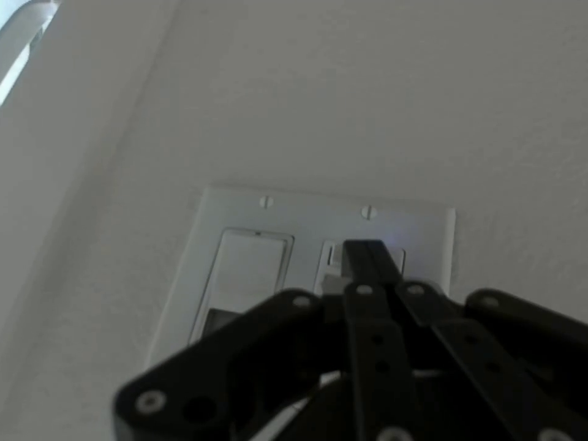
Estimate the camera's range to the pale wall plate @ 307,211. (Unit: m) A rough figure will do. around 0.20 m
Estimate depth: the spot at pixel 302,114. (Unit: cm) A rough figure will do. around 23 cm
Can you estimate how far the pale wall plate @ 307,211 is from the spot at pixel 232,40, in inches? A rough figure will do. around 5 in
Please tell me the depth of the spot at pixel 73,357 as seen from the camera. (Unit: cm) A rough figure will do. around 19 cm
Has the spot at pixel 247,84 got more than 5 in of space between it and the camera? yes
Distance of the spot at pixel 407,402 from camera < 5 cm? no
